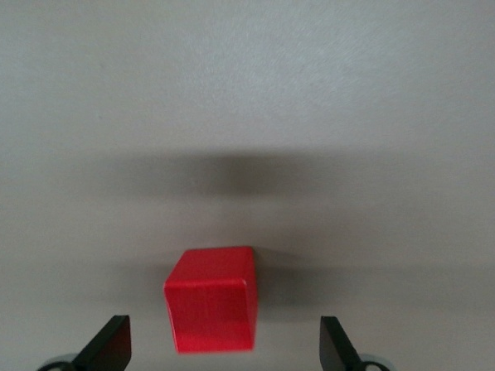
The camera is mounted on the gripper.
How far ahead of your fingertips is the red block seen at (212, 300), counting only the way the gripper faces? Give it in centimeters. 2.1 cm
